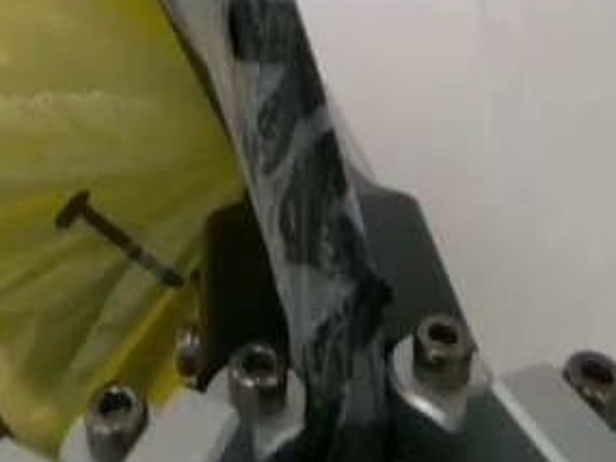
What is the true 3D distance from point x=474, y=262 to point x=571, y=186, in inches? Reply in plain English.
As the crow flies, point x=474, y=262 to point x=571, y=186 is 2.5 inches.

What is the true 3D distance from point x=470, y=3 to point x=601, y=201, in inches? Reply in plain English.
As the crow flies, point x=470, y=3 to point x=601, y=201 is 4.9 inches.

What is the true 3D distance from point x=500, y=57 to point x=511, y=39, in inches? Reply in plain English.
As the crow flies, point x=500, y=57 to point x=511, y=39 is 0.3 inches.

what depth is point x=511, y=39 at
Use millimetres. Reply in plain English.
From the viewpoint of this photo, point x=511, y=39 is 390 millimetres away.

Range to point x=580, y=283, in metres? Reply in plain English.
From where the picture was taken, point x=580, y=283 is about 0.444 metres away.

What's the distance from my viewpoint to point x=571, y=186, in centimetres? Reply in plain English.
Point x=571, y=186 has a depth from the camera of 42.3 centimetres.

